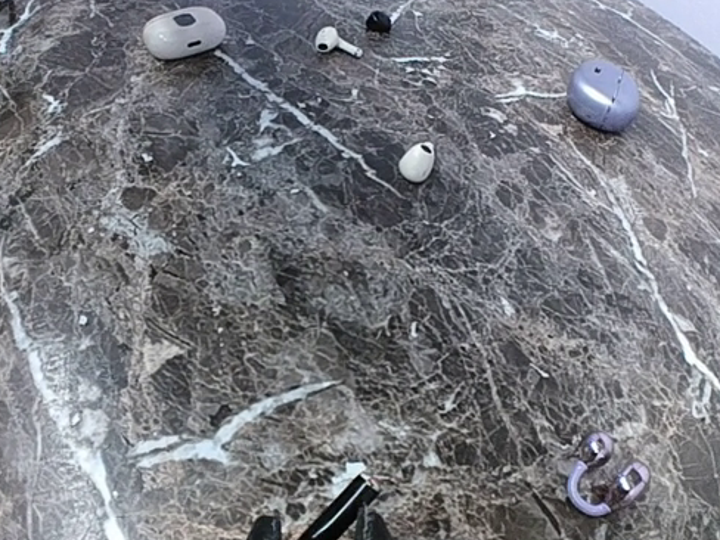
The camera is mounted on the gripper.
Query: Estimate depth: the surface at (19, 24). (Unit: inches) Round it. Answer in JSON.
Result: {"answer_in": 13}
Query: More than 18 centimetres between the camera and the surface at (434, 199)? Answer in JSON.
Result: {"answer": true}
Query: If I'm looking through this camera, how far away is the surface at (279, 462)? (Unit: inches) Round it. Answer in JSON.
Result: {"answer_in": 6}
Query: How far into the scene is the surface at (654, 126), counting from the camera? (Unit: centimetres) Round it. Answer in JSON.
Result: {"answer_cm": 30}
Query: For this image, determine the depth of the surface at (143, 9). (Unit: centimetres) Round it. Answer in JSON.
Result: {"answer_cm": 35}
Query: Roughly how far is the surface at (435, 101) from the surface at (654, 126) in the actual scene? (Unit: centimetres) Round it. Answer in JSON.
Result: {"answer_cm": 16}
